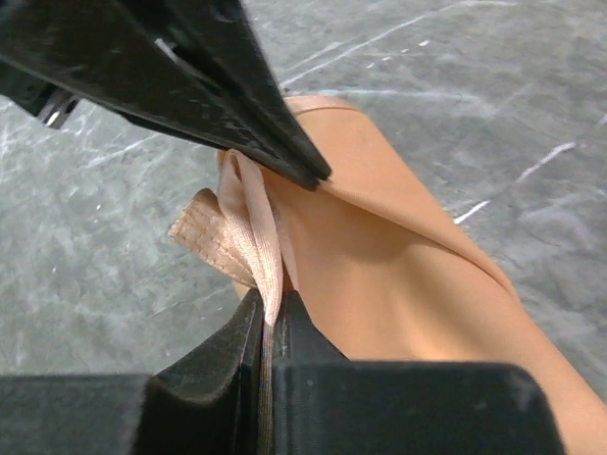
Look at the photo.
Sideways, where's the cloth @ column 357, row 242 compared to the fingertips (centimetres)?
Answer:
Looks like 2.9 centimetres to the right.
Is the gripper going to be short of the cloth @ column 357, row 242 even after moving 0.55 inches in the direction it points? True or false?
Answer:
true
